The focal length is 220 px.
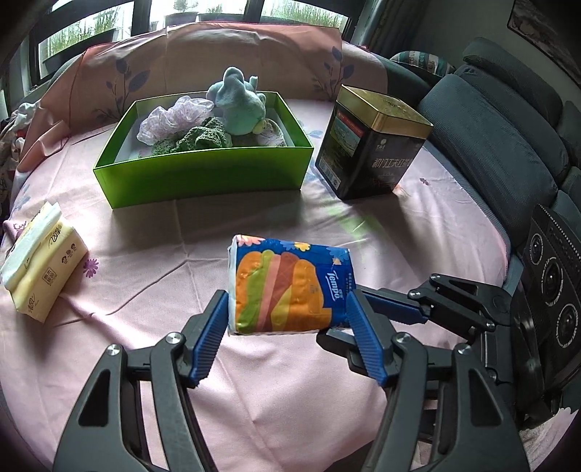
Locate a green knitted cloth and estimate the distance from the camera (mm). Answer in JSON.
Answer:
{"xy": [196, 137], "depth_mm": 225}

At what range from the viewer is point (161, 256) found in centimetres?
21.1

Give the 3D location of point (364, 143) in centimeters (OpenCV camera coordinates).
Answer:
(8.9, -11.5, 24.5)

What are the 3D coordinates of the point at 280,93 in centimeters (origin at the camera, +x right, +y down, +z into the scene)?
(-3.1, -39.5, 51.9)

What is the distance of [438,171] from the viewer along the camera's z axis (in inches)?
20.39

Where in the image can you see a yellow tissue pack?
[40, 268]

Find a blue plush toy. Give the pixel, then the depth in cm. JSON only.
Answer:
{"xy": [238, 102], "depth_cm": 26.1}

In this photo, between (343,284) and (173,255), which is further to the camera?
(173,255)

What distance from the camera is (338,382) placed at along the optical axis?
0.170 meters

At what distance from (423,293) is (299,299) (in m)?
0.085

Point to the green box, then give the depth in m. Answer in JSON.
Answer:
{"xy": [203, 178], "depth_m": 0.243}

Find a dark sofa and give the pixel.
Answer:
(508, 145)

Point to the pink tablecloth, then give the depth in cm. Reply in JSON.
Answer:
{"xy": [145, 254], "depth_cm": 20.7}

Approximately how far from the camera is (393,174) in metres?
0.311

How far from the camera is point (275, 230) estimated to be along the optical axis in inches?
10.25

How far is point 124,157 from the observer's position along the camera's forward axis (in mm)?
258

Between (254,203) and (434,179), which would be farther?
(434,179)

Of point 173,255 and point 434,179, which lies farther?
point 434,179

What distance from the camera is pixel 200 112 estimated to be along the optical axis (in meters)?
0.241

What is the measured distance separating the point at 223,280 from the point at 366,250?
17.4 centimetres

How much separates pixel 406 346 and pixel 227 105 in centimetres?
32.6

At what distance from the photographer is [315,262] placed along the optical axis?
0.123m

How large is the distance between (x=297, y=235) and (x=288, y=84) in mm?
490
